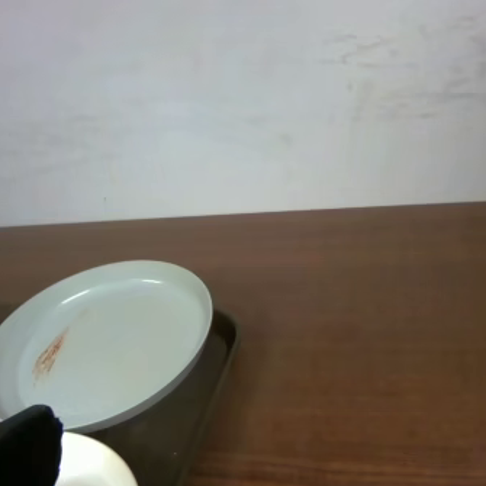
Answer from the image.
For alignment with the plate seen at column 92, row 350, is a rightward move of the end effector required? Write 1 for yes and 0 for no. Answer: 0
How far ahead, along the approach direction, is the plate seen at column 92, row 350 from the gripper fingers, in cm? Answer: About 25.9 cm.
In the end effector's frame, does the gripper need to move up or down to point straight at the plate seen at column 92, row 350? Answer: Down.
